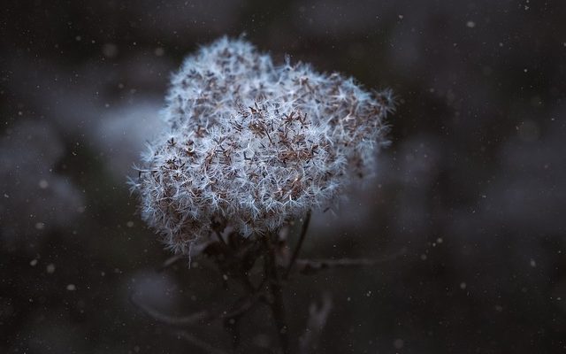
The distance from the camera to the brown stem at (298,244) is 256 mm.
